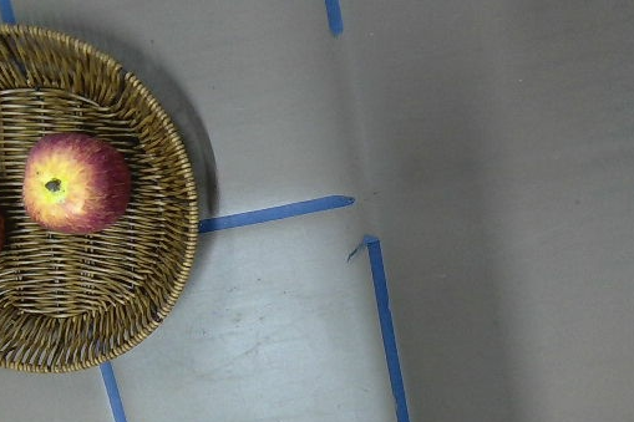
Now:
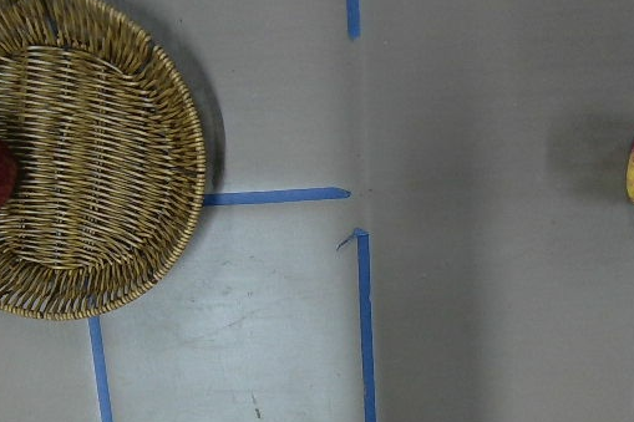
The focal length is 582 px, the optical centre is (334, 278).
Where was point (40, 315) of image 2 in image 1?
[47, 369]
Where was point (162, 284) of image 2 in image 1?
[170, 319]
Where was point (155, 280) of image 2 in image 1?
[159, 319]
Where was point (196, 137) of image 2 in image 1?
[182, 164]
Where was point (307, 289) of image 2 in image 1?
[321, 306]
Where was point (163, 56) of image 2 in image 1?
[136, 83]
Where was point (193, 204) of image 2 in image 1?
[189, 235]
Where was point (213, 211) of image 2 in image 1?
[212, 236]
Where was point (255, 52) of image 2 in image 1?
[234, 64]
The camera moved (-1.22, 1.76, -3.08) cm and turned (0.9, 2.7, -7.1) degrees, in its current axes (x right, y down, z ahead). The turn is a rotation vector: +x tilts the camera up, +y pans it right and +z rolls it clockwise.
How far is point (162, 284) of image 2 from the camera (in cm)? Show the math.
Match in image 1: (170, 319)
Lens distortion: small
Without the rotation = (170, 319) rotated by (-0.9, -2.7, 7.1) degrees = (135, 306)
Shift in x = 135 - 162 = -27 px
Pixels from centre = 135 - 334 = -199 px
Depth = (focal length * move right - pixels from centre * move ahead) / shift = (582 * (-1.22) - (-199) * (-3.08)) / (-27) = (-710.04 - 612.92) / (-27) = -1322.96 / (-27) = 49.0 cm
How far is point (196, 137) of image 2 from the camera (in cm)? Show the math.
Match in image 1: (182, 164)
Lens distortion: small
Without the rotation = (182, 164) rotated by (-0.9, -2.7, 7.1) degrees = (168, 152)
Shift in x = 168 - 196 = -28 px
Pixels from centre = 168 - 334 = -166 px
Depth = (focal length * move right - pixels from centre * move ahead) / shift = (582 * (-1.22) - (-166) * (-3.08)) / (-28) = (-710.04 - 511.28) / (-28) = -1221.32 / (-28) = 43.6 cm
